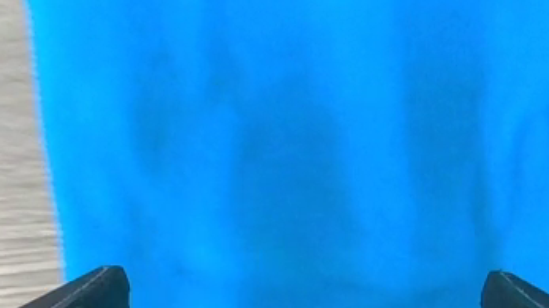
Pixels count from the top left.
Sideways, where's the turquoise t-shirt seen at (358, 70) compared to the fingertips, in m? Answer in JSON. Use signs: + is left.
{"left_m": -0.015}
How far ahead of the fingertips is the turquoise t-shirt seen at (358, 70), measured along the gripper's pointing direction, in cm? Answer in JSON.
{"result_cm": 5.3}
